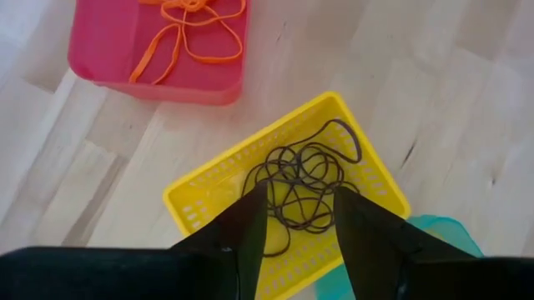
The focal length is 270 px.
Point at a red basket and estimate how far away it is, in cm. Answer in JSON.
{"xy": [162, 47], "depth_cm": 25.9}
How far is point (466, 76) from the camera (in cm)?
27.1
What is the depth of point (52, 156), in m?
0.248
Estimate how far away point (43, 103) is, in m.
0.251
